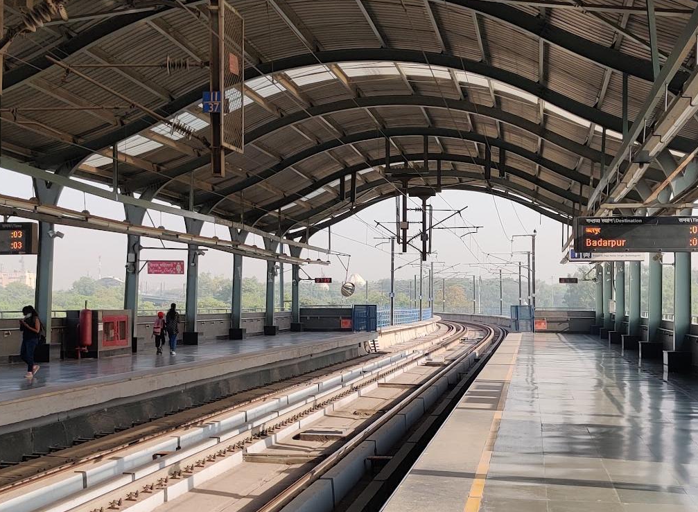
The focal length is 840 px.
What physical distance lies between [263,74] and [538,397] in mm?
11101

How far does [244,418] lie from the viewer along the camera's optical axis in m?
16.1

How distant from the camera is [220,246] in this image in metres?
28.0

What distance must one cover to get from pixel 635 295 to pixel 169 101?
18.1 meters

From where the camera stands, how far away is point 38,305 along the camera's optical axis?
76.4 ft

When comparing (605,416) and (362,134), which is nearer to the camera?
(605,416)

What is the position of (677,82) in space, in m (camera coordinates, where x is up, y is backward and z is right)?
(3.17, -15.58, 5.99)

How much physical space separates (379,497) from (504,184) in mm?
31936

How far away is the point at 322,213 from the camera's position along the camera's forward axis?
43.1 meters

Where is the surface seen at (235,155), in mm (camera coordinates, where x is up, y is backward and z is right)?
(3611, -30416, -4098)

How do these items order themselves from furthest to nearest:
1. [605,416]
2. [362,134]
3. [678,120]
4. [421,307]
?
1. [421,307]
2. [362,134]
3. [605,416]
4. [678,120]

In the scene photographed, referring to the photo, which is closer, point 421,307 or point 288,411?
point 288,411

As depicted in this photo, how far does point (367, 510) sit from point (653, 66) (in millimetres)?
6796

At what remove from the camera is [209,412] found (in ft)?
57.9

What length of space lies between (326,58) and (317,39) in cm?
61

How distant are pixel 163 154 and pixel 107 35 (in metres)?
10.0

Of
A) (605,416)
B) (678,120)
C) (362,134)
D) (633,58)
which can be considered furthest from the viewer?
(362,134)

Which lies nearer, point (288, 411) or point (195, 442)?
point (195, 442)

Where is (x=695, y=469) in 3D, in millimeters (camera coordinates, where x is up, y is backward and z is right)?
(-2206, -8748, 3575)

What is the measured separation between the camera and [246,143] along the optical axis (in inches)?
1163

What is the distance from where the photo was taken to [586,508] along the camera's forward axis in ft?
23.2

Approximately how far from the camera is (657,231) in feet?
52.0

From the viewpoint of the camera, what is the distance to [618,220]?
15975mm
